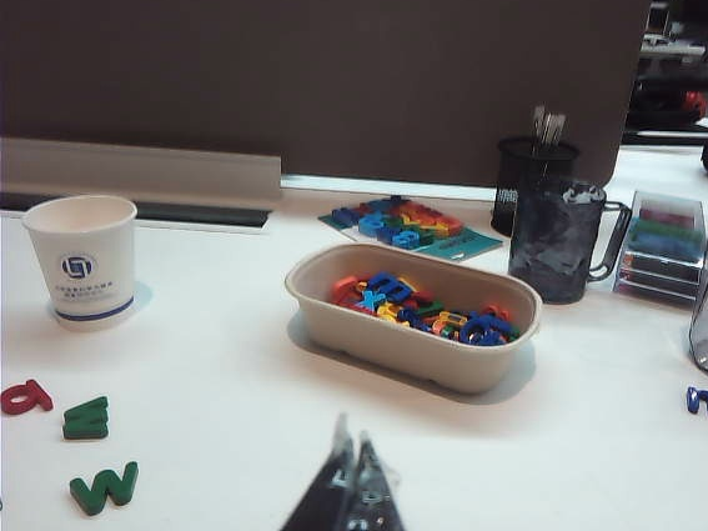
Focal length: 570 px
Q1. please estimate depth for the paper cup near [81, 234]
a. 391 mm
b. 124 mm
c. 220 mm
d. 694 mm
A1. a

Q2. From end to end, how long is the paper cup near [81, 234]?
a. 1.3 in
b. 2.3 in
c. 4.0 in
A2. c

